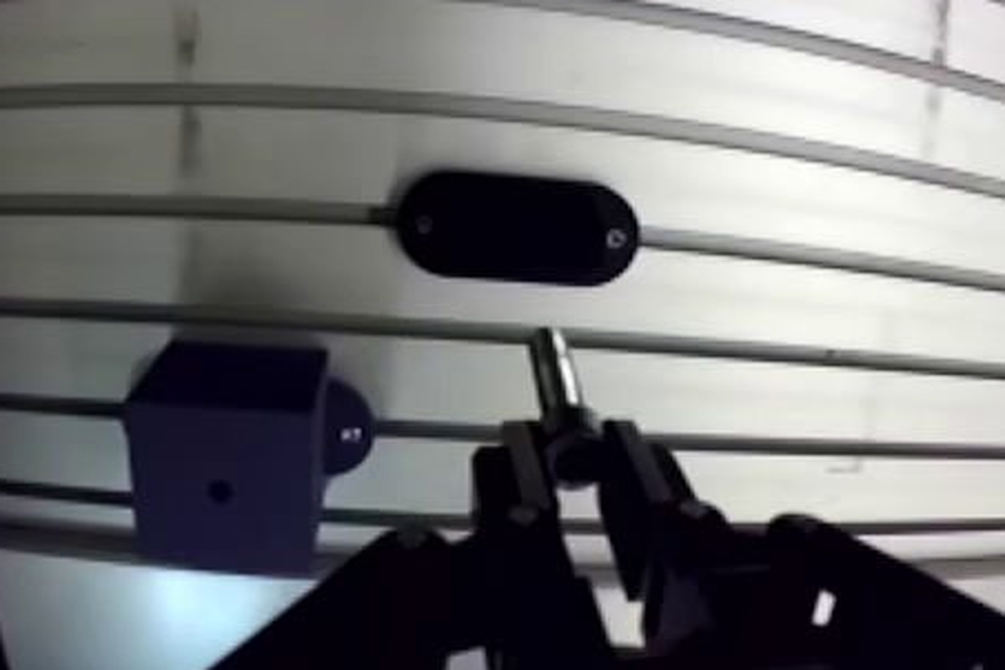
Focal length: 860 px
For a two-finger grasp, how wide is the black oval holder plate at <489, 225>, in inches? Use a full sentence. Edge to edge, the black oval holder plate at <489, 225> spans 1.7 inches.
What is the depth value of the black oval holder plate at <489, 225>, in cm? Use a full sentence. The black oval holder plate at <489, 225> has a depth from the camera of 35.6 centimetres.
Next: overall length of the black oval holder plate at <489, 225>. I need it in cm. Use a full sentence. At its longest, the black oval holder plate at <489, 225> measures roughly 10.4 centimetres.
